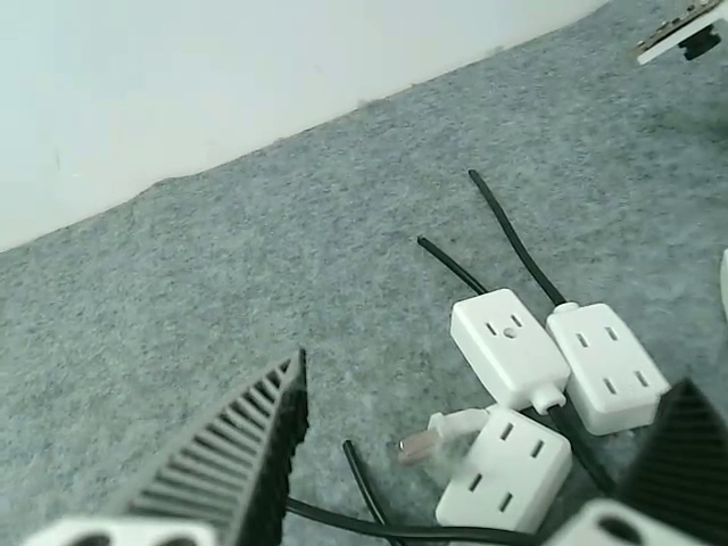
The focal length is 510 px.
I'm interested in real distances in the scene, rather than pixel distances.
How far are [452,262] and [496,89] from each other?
177mm

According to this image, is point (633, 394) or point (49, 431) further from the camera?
point (49, 431)

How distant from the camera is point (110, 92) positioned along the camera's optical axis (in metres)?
0.381

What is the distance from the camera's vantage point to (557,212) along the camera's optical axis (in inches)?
10.82

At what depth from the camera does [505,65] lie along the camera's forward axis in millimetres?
398

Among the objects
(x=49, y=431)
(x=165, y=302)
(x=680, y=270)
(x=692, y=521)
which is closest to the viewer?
(x=692, y=521)

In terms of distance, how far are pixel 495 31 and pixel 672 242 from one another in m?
0.269

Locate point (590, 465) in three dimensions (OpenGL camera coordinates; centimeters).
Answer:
(8.1, -6.8, -18.3)

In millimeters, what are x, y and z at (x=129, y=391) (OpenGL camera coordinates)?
(-124, -63, -276)

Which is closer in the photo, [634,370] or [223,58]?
[634,370]

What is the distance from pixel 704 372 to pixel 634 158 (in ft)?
0.442

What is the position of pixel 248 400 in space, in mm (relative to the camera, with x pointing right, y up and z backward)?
(-22, -24, -99)

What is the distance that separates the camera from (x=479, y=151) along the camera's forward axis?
13.09 inches

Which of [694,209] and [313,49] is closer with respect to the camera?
[694,209]

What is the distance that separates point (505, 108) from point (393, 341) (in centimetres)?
20.2

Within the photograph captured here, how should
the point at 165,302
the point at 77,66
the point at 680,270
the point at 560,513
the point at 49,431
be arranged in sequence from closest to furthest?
the point at 560,513 → the point at 680,270 → the point at 49,431 → the point at 165,302 → the point at 77,66

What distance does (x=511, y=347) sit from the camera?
20.2 cm

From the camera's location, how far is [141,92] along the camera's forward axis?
38.7 centimetres

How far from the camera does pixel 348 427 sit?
225 millimetres

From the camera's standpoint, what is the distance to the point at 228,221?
1.186 feet

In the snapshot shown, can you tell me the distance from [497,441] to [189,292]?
8.37 inches

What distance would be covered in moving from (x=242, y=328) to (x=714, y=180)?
255 mm

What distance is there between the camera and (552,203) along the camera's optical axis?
281mm
